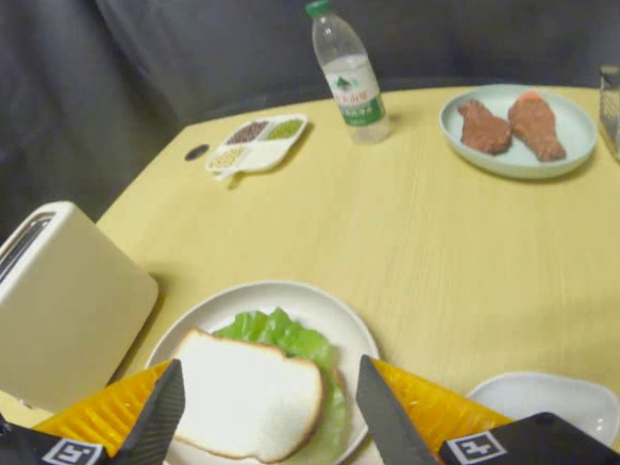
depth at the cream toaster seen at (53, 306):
243 millimeters
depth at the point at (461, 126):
407 millimeters
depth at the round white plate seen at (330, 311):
277 millimeters
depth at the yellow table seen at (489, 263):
273 millimeters
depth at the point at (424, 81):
600 millimeters
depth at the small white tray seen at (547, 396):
169 millimeters
